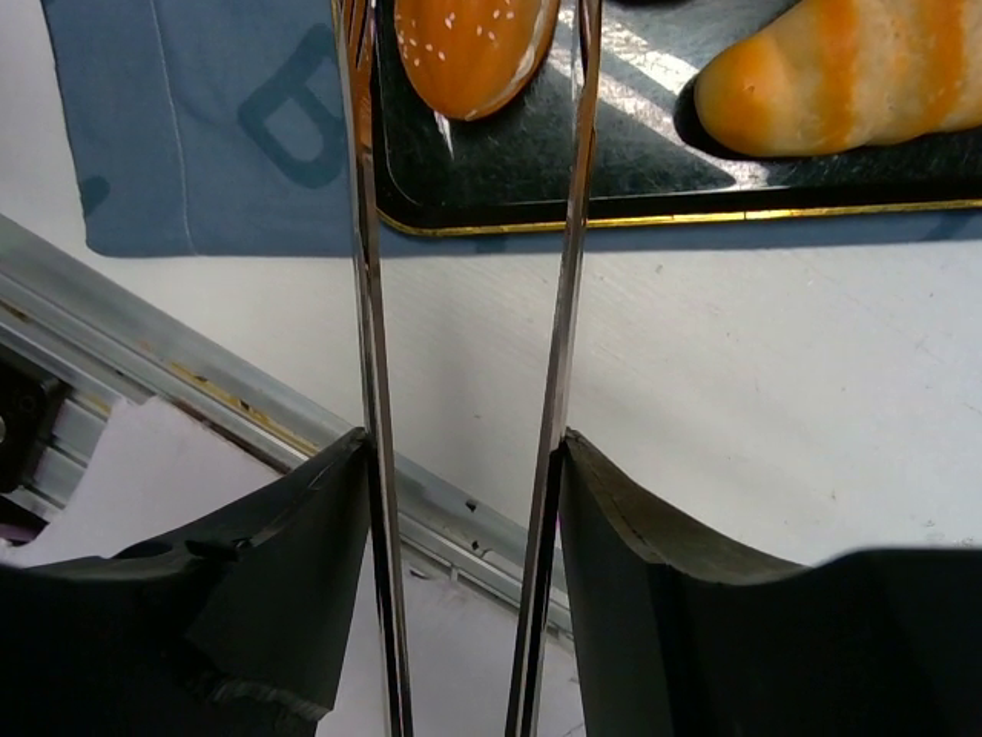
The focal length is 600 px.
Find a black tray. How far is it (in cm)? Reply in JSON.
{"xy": [499, 180], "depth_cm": 24.5}
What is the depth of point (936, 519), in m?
0.266
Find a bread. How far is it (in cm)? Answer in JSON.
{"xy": [471, 52], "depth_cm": 19.7}
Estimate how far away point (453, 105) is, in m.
0.211
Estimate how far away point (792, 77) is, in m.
0.193
